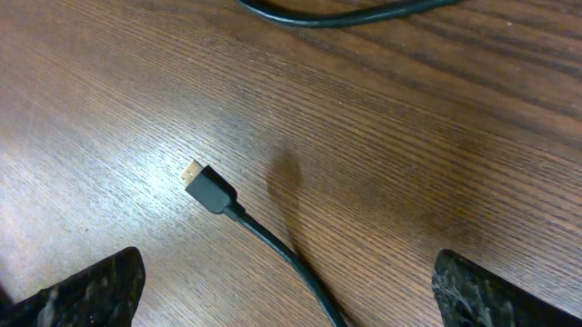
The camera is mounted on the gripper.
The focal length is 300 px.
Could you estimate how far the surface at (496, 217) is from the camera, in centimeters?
Roughly 10.6 cm from the viewpoint.
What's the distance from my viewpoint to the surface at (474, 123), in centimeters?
Estimated at 10.8 cm.
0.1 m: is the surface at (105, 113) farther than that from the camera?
yep
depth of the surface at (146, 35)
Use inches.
Maybe 7.2 in.
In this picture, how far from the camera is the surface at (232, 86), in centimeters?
Roughly 15.6 cm.
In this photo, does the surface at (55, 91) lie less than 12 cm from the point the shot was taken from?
nope
